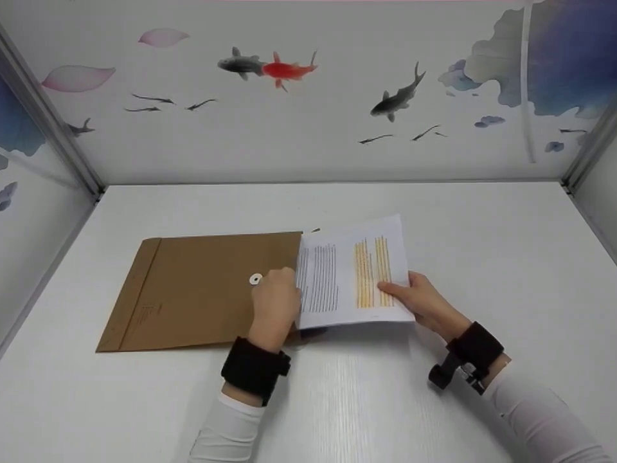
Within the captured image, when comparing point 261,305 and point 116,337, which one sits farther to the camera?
point 116,337

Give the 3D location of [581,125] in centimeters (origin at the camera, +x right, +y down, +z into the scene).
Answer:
(62.4, -24.3, 73.3)

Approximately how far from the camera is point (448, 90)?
0.701 m

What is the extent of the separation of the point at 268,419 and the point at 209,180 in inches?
22.00

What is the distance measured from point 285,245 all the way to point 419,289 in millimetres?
281

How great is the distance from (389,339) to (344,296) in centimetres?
10.4

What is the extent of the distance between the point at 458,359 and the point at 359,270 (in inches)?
8.45

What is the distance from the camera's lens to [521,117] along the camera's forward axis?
732mm

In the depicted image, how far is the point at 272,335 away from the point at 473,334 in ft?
0.922

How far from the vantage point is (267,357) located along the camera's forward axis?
44.5cm

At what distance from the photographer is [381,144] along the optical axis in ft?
2.602

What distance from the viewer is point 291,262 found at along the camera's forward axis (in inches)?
26.17

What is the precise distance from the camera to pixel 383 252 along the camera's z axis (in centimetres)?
60.0

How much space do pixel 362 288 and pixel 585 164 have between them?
26.12 inches

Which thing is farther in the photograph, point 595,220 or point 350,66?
point 595,220

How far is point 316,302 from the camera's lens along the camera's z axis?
585 mm

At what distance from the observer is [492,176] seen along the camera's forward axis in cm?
83.8

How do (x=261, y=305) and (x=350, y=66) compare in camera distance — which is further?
(x=350, y=66)

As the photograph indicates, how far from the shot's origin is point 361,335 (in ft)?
1.875

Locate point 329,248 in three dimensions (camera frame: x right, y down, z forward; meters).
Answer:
(0.042, 0.032, 0.650)

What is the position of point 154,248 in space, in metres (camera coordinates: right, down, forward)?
(-0.308, 0.034, 0.717)

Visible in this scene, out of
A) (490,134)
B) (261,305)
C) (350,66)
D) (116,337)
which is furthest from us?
(490,134)

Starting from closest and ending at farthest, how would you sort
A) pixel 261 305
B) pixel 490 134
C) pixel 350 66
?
pixel 261 305
pixel 350 66
pixel 490 134
